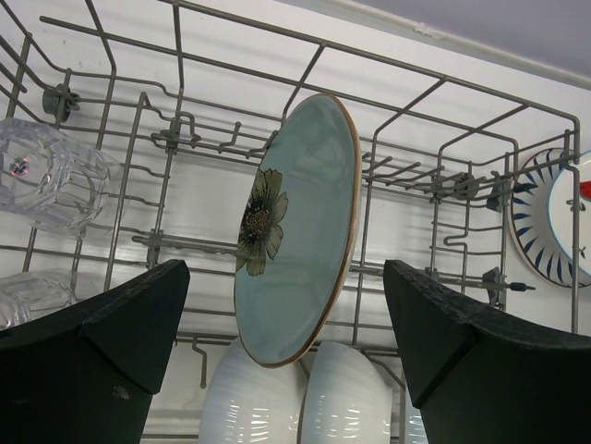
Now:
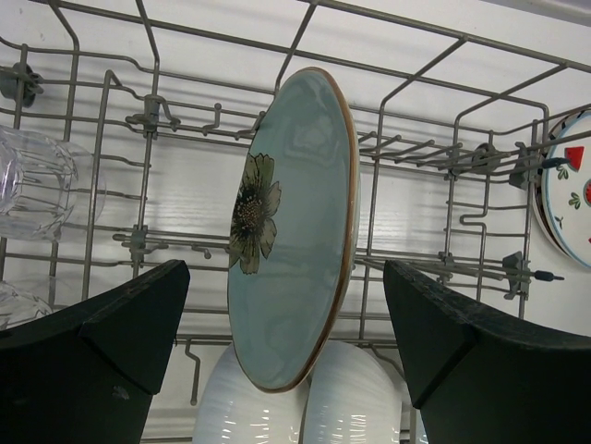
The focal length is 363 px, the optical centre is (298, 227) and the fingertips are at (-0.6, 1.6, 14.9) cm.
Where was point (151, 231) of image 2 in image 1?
[166, 236]
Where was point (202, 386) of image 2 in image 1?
[209, 377]
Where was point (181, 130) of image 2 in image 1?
[199, 147]
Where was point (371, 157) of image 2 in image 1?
[365, 179]
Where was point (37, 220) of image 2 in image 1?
[73, 215]
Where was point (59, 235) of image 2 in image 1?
[84, 233]
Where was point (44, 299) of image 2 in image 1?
[69, 288]
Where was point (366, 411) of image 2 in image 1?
[359, 400]
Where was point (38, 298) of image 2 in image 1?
[64, 286]
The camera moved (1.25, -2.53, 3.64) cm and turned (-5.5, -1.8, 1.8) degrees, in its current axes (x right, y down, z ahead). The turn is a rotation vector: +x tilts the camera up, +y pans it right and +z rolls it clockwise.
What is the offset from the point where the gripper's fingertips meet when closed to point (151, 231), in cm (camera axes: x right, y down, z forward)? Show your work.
Match in image 1: (166, 236)
Lens distortion: small
Without the rotation = (166, 236) rotated by (5.5, 1.8, -1.8) degrees = (178, 205)
Disparity in x = 178 − 151 = 27 px
Pixels from centre = 178 − 298 = -120 px
Depth = (focal length × move right − pixels from centre × move ahead) / disparity = (363 × 1.25 − (-120) × 3.64) / 27 = (453.75 − (-436.8)) / 27 = 890.55 / 27 = 33.0 cm
Right of the camera = (x − centre x) × depth / focal length = (151 − 298) × 33.0 / 363 = -13.4 cm
Down from the camera = (y − centre y) × depth / focal length = (231 − 227) × 33.0 / 363 = 0.4 cm
From the fingertips = (right, down, depth) − fingertips = (-13.4, 0.4, 33.0) − (-0.6, 1.6, 14.9) = (-12.8, -1.2, 18.1) cm
Between the fingers? no
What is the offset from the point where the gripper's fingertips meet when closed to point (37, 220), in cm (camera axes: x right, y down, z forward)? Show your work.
Match in image 1: (73, 215)
Lens distortion: small
Without the rotation = (73, 215) rotated by (5.5, 1.8, -1.8) degrees = (86, 187)
Disparity in x = 86 − 37 = 49 px
Pixels from centre = 86 − 298 = -212 px
Depth = (focal length × move right − pixels from centre × move ahead) / disparity = (363 × 1.25 − (-212) × 3.64) / 49 = (453.75 − (-771.68)) / 49 = 1225.43 / 49 = 25.0 cm
Right of the camera ≈ -18.2 cm
Down from the camera ≈ -0.4 cm
From the fingertips = (right, down, depth) − fingertips = (-18.2, -0.4, 25.0) − (-0.6, 1.6, 14.9) = (-17.6, -2.0, 10.1) cm
Between the fingers? no
